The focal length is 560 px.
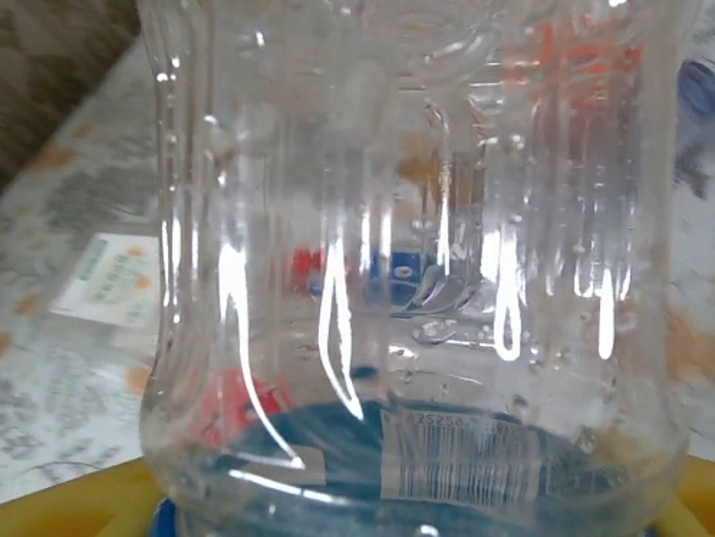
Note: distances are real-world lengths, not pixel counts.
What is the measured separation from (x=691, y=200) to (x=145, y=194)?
411 mm

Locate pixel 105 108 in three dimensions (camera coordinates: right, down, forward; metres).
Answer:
(-0.272, -0.174, 0.614)

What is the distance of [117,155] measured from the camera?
0.545 metres

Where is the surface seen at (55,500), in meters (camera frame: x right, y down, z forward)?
(-0.039, 0.030, 0.074)

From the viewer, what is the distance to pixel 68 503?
7.4 cm

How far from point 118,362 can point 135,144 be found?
244mm

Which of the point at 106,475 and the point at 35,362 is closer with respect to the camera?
the point at 106,475

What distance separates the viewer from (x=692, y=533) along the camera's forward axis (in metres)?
0.060

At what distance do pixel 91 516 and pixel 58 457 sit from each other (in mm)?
343

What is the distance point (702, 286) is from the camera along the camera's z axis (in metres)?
0.248

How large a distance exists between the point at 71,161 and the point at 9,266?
125mm

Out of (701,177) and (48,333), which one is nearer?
(701,177)

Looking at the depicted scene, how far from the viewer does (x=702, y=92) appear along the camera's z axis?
258 millimetres

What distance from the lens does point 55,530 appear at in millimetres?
74

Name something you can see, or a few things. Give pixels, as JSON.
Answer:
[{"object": "clear blue-labelled bottle", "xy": [411, 194]}]

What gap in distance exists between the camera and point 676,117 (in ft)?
0.900

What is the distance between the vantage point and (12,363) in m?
0.440

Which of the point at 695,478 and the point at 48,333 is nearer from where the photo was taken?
the point at 695,478
